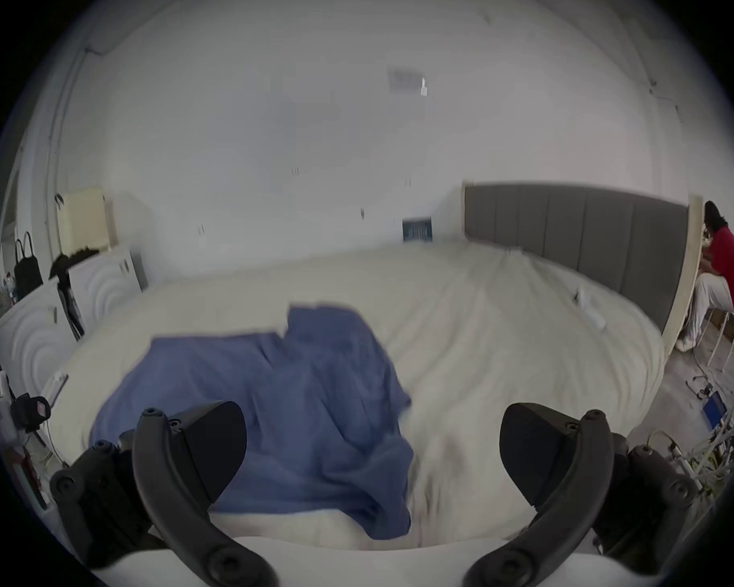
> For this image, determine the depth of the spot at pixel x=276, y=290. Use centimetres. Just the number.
71.4
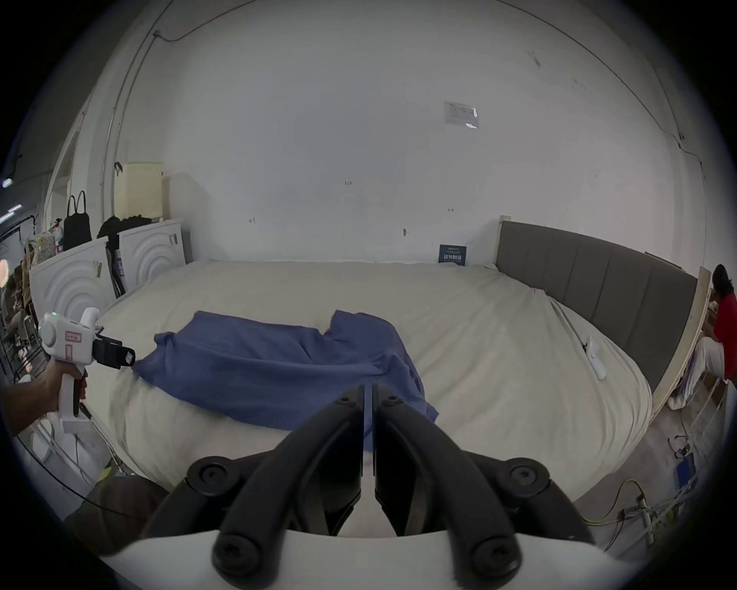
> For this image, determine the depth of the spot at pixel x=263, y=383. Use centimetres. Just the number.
32.7
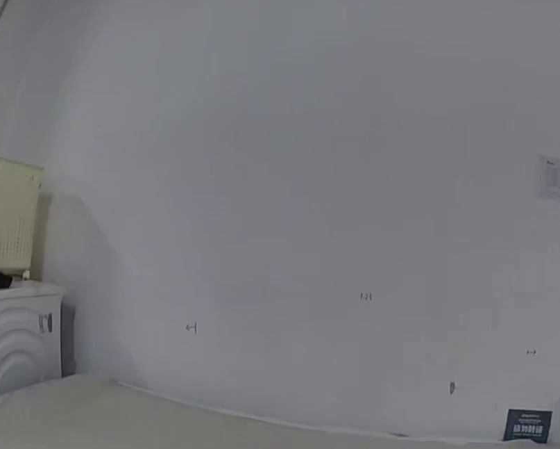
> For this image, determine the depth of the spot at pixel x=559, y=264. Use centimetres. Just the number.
112.4
